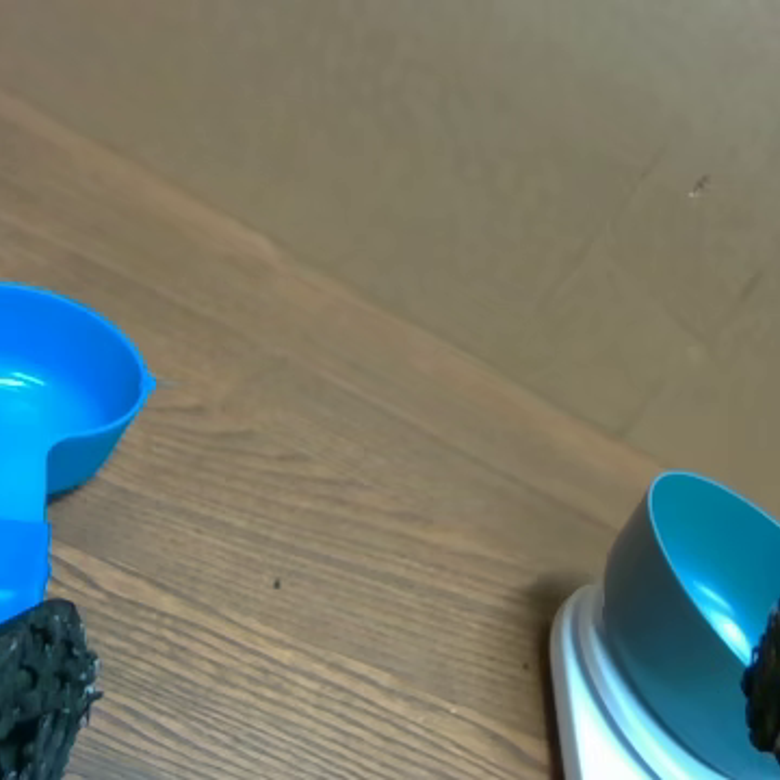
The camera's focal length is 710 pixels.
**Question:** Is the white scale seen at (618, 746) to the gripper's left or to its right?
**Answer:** I'd say right.

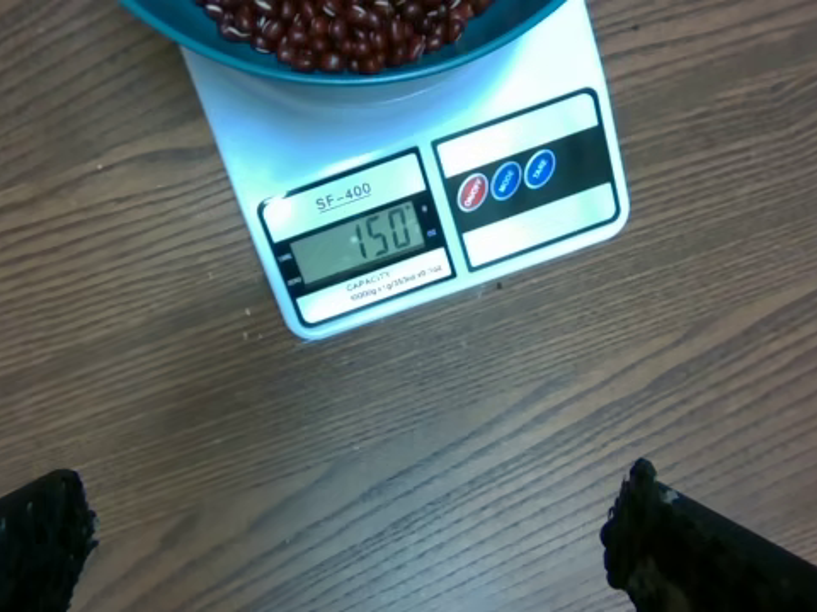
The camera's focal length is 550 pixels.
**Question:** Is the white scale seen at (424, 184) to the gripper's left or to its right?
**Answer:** I'd say right.

